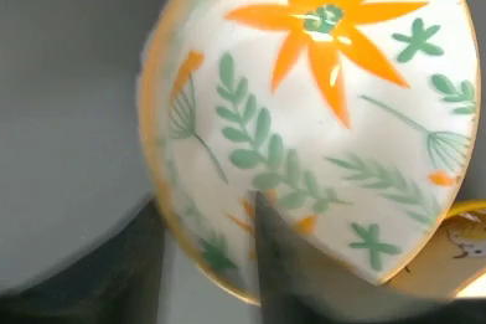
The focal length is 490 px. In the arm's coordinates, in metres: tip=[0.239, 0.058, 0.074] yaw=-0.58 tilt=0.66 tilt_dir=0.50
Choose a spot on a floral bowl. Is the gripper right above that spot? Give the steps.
Floral bowl: pixel (310, 77)
Spot straight below the gripper: (207, 202)
Error right in the picture ~ 0.049 m
Error up in the picture ~ 0.031 m
Picture right, in the arm's axes = (cos(yaw), sin(yaw)) = (cos(-0.58), sin(-0.58)) = (0.836, -0.548)
Picture up, in the arm's axes = (-sin(yaw), cos(yaw)) = (0.548, 0.836)
Move = error right * picture right + error up * picture up = 0.049 * (0.836, -0.548) + 0.031 * (0.548, 0.836) = (0.058, -0.001) m
Goal = tip + move = (0.239, 0.058) + (0.058, -0.001) = (0.297, 0.057) m
Distance to move = sqrt(0.058**2 + (-0.001)**2) = 0.058 m
Lined up (within 0.02 m)? 0.058 >= 0.02, so no
